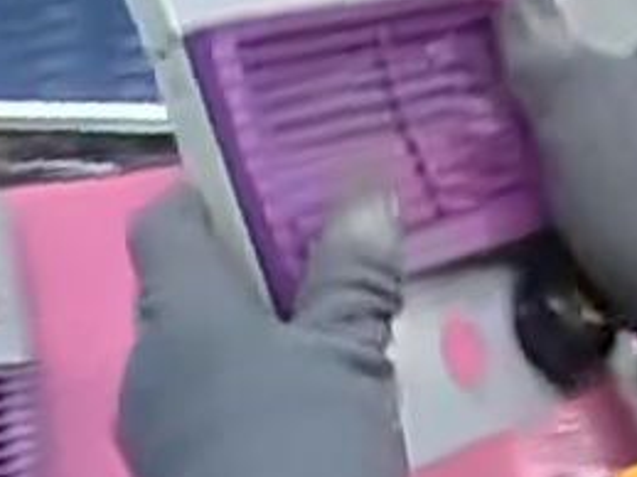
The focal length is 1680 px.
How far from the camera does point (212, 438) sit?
17.50 inches

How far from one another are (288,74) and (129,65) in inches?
13.20

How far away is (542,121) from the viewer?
0.553 m

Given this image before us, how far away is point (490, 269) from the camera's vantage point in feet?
1.813

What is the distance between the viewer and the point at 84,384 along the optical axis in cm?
70.9

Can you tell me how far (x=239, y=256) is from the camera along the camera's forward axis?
0.469 m

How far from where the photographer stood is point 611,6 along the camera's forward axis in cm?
84.9

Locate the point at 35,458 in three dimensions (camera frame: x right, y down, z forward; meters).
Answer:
(-0.118, 0.092, 0.695)

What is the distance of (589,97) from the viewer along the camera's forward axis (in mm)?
562

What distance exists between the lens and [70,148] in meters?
0.803

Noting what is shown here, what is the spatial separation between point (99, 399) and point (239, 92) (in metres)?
0.259

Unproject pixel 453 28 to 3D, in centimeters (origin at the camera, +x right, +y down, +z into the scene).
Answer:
(4.4, -6.9, 55.8)

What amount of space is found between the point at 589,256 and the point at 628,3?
323 millimetres

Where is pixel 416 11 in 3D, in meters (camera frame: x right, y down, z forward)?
(0.032, -0.073, 0.545)

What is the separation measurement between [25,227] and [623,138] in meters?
0.311

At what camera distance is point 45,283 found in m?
0.744
